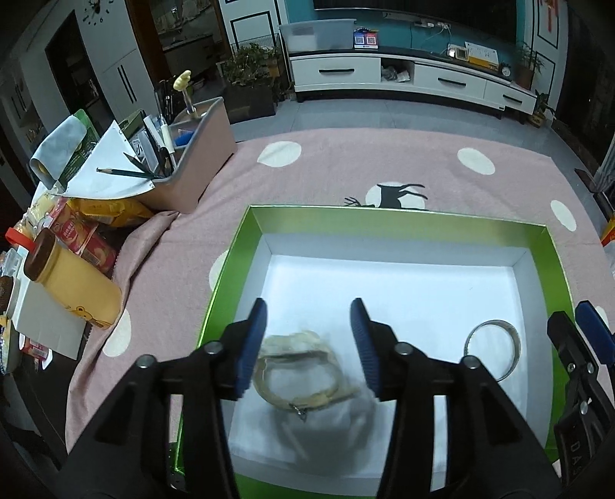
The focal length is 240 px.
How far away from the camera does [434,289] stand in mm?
194

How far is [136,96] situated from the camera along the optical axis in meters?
1.620

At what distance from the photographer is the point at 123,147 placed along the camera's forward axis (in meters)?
0.260

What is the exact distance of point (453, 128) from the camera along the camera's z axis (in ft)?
3.782

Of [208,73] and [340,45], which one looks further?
[208,73]

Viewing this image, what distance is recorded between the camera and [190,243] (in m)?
0.267

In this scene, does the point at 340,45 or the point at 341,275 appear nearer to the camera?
the point at 341,275

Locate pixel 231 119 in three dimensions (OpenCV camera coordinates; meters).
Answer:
(-0.533, -0.871, 1.444)

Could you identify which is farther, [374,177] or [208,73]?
[208,73]

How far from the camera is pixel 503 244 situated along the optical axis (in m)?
0.162

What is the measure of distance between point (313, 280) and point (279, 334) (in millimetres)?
59

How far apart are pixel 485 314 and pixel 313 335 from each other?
164 mm

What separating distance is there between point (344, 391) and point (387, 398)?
0.106 meters

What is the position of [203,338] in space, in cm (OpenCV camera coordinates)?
(-6.3, 5.8, 12.6)

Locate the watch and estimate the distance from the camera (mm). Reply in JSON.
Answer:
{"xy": [300, 378], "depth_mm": 164}

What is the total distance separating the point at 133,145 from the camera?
27.0 centimetres

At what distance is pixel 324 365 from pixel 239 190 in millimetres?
246

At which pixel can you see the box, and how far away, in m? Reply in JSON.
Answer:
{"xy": [246, 238], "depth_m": 0.180}

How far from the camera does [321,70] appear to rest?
49.93 inches
